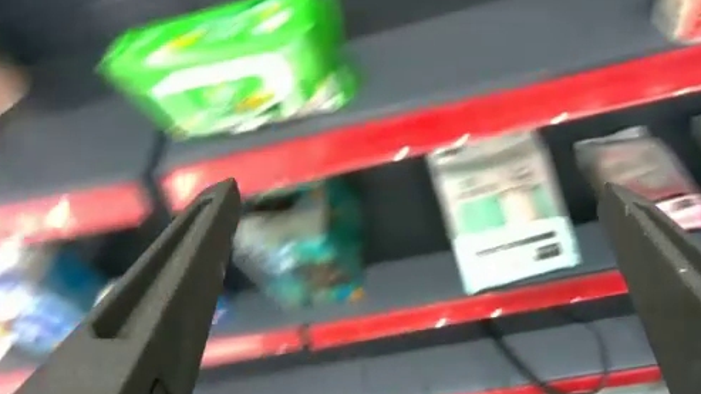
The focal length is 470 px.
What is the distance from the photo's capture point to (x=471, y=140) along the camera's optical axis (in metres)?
0.42

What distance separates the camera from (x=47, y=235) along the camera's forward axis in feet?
1.66

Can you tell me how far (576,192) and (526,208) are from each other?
14.5cm

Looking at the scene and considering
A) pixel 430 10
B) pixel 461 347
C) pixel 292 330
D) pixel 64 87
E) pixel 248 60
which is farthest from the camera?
pixel 461 347

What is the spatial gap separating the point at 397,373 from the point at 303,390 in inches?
8.40

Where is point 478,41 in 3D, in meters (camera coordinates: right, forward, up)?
(0.126, 0.455, 0.151)

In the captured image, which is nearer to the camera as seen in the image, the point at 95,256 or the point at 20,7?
the point at 20,7

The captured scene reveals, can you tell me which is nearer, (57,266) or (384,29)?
(384,29)

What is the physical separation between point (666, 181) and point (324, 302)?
56.7 cm

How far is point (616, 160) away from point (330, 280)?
0.50 metres

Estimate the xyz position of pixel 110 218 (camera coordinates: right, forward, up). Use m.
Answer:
(-0.236, 0.484, -0.022)

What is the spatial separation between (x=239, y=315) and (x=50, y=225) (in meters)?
0.36

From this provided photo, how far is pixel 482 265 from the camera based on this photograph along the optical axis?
2.243 ft

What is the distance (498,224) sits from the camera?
0.69 metres

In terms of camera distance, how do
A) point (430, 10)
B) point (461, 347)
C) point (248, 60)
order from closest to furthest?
point (248, 60), point (430, 10), point (461, 347)

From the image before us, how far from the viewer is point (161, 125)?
50.9cm

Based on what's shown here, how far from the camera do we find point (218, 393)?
1087mm

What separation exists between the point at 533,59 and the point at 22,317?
84.0cm

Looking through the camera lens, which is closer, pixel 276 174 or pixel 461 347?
pixel 276 174

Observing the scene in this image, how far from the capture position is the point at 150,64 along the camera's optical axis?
411mm

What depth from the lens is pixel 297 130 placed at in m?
0.45

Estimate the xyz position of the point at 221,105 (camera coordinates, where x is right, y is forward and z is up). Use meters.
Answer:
(-0.114, 0.433, 0.080)

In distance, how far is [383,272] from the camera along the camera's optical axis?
76.9 cm
